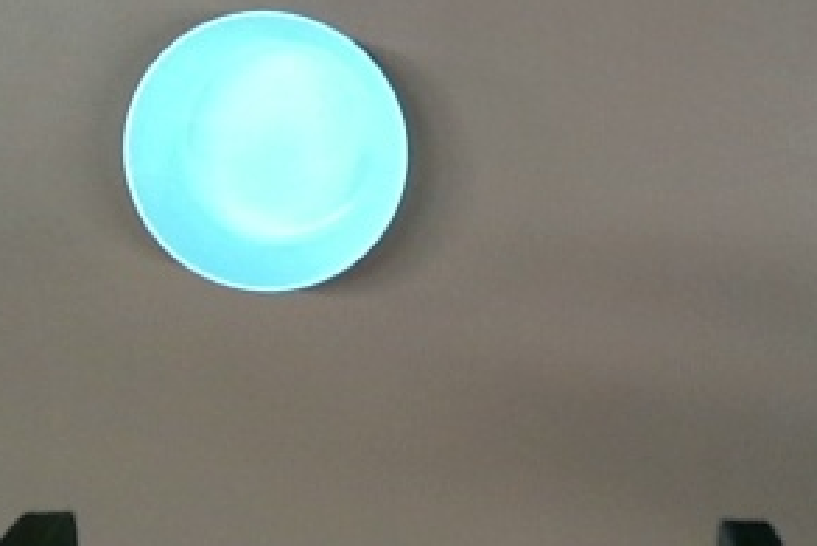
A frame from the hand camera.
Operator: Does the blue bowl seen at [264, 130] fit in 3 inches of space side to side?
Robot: no
